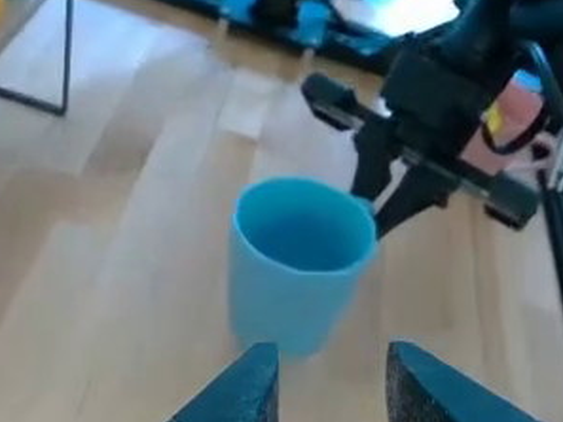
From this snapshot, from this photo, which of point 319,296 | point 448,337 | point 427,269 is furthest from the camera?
point 427,269

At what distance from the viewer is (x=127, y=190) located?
54.0 cm

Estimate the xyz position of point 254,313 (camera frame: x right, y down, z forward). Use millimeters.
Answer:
(-19, 73, 429)

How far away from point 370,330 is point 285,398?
4.15 inches

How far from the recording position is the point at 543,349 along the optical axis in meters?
0.557

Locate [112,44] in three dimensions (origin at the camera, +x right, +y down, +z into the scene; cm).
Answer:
(-18.3, -17.9, 67.6)

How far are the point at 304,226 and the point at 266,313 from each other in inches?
2.85

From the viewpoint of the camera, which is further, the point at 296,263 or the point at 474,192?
the point at 296,263

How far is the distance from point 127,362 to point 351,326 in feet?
0.614

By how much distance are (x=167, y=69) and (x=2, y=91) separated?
17.4 cm

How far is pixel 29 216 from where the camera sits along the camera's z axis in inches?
19.34

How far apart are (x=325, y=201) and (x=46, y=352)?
0.222 meters

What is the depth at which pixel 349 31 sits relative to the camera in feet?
2.613

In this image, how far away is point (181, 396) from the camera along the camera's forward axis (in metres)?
0.426

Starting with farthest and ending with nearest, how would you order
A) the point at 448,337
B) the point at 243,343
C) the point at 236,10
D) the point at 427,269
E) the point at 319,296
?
the point at 236,10
the point at 427,269
the point at 448,337
the point at 243,343
the point at 319,296

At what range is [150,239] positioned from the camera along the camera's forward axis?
51.1 centimetres

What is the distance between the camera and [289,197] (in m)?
0.441

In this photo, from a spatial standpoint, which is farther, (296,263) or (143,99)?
(143,99)

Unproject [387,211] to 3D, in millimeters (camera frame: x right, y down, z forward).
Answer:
(74, 1, 433)

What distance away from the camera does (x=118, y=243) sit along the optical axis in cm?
49.9

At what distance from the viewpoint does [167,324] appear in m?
0.461

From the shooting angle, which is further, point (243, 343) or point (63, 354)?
point (243, 343)

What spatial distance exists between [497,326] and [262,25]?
437mm
